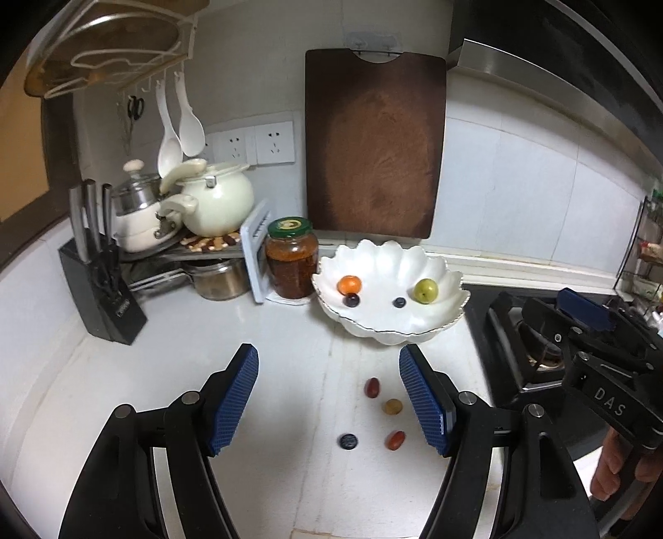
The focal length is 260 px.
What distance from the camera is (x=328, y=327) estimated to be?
0.448 m

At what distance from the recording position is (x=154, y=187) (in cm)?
41.2

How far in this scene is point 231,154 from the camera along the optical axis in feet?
1.610

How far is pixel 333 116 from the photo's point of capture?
40.8 centimetres

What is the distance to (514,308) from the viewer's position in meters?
0.445

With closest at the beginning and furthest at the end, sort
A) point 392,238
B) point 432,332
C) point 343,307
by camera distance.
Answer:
point 432,332
point 343,307
point 392,238

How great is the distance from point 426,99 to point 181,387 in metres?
0.654

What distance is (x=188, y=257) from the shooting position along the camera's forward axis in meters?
0.421

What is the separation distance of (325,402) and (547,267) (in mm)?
684

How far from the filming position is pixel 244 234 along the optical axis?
39.4 centimetres

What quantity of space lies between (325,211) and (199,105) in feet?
1.320

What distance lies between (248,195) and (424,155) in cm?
35.1

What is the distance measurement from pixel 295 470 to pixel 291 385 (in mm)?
130

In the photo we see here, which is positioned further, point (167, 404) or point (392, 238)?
point (392, 238)

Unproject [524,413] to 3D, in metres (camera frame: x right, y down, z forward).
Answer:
(0.068, 0.046, 0.060)

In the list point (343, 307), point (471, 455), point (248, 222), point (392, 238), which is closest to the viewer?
point (471, 455)

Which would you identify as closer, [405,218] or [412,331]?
[412,331]

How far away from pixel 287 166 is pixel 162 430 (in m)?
0.535

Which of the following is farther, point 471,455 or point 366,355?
point 366,355

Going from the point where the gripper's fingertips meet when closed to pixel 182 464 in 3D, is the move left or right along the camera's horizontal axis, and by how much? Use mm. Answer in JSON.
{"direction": "left", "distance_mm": 38}

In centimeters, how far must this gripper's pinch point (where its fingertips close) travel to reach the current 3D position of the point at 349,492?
22.7

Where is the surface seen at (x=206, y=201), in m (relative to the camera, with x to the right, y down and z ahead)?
(-0.216, -0.142, 0.401)

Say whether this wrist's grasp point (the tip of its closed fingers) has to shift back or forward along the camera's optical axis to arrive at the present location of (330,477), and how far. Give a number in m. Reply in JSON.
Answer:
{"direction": "forward", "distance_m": 0.106}

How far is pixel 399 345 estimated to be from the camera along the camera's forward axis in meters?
0.405

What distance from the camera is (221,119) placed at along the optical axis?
0.448 meters

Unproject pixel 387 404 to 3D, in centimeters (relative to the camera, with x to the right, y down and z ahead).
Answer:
(7.7, 16.1, 30.3)

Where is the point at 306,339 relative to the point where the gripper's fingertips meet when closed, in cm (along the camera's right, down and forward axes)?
(-3.7, 6.3, 29.4)
